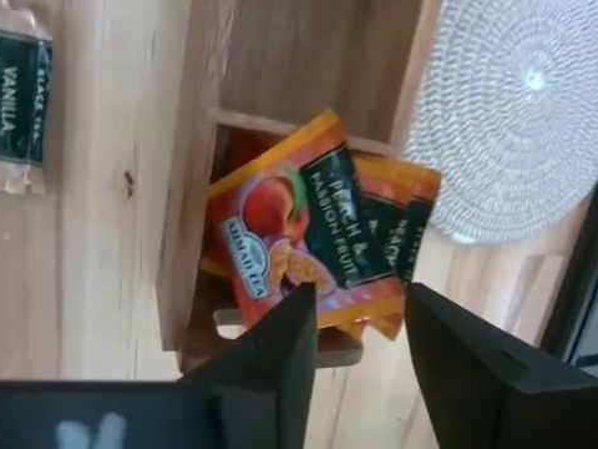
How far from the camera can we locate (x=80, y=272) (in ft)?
0.57

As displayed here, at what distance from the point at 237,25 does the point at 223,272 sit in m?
0.10

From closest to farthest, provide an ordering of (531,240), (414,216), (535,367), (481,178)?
(535,367)
(414,216)
(481,178)
(531,240)

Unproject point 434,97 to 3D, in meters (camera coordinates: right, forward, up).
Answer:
(0.068, 0.200, 0.064)

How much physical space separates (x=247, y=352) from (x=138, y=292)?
13.4cm

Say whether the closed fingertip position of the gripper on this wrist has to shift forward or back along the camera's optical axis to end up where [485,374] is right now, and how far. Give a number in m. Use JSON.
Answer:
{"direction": "back", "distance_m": 0.046}

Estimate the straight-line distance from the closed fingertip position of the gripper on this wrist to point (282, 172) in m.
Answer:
0.06

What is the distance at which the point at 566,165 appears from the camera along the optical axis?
25.0 centimetres

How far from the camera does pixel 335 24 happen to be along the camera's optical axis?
0.562 ft

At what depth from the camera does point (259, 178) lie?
14.7 centimetres

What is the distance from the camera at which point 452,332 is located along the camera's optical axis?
0.242 ft

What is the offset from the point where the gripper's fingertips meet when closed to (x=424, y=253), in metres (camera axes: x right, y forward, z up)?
(0.058, 0.131, 0.002)

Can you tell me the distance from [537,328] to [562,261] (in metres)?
0.06

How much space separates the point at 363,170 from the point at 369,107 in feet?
0.11

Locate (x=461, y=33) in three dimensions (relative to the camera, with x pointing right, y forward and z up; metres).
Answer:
(0.080, 0.195, 0.094)

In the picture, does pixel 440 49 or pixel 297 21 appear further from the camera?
pixel 440 49

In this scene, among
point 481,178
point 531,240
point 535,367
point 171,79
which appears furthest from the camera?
point 531,240

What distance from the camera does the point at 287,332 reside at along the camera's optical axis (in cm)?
7.6

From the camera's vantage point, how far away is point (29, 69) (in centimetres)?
14.4

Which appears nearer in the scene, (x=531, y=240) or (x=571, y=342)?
(x=531, y=240)

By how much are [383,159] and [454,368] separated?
0.09 metres

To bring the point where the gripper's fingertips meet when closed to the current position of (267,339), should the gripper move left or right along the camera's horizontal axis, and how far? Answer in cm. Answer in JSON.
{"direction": "left", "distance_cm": 2.3}

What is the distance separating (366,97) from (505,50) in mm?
98

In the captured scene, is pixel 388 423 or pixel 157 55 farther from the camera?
pixel 388 423

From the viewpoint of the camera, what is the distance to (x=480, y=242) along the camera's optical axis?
244 mm

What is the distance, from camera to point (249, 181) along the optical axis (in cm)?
14.9

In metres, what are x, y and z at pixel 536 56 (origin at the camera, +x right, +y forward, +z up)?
(0.131, 0.215, 0.093)
